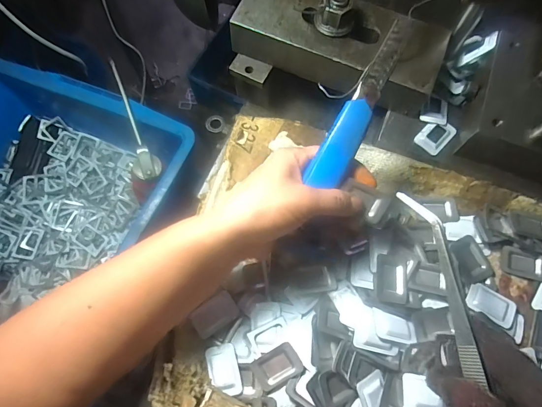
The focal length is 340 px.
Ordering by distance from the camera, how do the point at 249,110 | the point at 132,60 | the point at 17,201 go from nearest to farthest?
the point at 249,110, the point at 17,201, the point at 132,60

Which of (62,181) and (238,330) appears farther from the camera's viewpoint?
(62,181)

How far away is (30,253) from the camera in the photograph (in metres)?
0.523

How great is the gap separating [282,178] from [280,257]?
0.281 ft

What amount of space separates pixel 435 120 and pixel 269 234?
0.713ft

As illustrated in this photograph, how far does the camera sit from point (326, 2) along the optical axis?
12.18 inches

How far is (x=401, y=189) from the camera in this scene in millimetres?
343

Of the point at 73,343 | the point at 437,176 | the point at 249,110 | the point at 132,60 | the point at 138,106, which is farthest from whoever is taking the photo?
the point at 132,60

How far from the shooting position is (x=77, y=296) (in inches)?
9.14

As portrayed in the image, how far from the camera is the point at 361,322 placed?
275mm

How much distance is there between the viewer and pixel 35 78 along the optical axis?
0.499 m

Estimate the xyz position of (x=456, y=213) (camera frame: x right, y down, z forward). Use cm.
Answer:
(18.0, 1.0, 33.2)

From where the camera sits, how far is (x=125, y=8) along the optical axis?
1413 millimetres

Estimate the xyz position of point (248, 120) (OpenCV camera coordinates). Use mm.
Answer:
(-24, -88, 364)

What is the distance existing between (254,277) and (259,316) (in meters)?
0.036

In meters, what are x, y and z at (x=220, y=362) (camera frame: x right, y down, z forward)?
(-0.042, 0.134, 0.290)

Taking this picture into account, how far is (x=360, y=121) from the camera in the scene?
257mm

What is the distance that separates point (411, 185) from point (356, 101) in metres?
0.126

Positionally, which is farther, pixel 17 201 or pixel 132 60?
pixel 132 60

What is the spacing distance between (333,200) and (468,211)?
6.90 inches

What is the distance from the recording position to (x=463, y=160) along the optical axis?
0.330 meters

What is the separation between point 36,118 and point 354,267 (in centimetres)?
57.4
